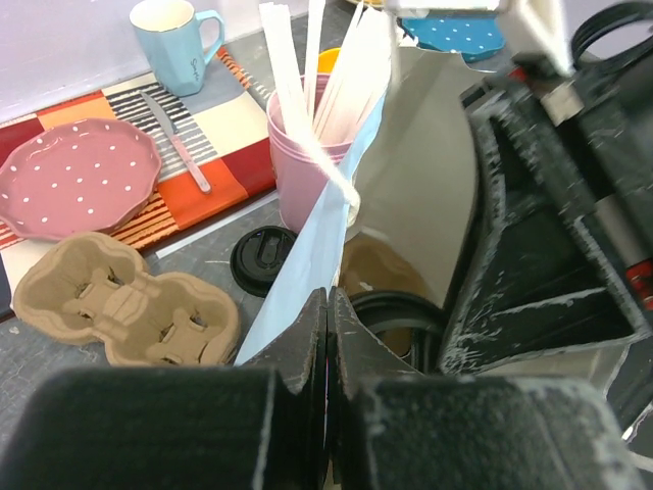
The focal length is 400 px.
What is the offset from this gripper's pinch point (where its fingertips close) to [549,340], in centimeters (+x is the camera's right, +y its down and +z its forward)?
(8.9, 1.9, 1.1)

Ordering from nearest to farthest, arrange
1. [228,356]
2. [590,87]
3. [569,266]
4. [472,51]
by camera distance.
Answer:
[590,87] → [569,266] → [228,356] → [472,51]

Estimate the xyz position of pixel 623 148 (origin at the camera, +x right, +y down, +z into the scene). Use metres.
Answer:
(0.085, -0.029, 0.115)

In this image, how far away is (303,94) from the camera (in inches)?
15.47

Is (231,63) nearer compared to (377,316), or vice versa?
(377,316)

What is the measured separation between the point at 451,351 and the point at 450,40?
2.224ft

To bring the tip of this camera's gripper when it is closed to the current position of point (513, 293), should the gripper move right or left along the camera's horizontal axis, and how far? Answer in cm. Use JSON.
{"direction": "right", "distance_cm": 7.3}

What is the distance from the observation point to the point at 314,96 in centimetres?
40.9

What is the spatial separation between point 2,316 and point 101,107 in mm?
320

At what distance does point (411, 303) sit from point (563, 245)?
72mm

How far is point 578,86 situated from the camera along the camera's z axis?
0.11 meters

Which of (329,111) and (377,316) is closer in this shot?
(377,316)

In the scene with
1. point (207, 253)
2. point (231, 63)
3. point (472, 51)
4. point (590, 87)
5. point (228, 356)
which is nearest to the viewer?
point (590, 87)

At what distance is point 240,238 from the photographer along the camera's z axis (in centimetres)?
47.6

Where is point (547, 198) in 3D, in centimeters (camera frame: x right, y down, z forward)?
(7.0, -1.6, 13.0)

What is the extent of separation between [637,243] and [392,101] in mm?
136

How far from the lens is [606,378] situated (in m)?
0.17

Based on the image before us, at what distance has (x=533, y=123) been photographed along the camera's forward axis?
118 mm

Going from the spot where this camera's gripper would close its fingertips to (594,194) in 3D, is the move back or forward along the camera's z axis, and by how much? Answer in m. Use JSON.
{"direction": "back", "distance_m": 0.019}

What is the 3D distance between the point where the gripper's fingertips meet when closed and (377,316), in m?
0.05

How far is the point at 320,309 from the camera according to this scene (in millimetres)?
121

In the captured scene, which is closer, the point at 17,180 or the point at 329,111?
the point at 329,111

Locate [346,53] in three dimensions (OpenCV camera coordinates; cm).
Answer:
(1.3, -18.2, 37.5)

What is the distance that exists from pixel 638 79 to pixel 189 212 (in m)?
0.45

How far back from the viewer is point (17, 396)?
37.4 centimetres

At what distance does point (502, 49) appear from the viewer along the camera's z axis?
2.304ft
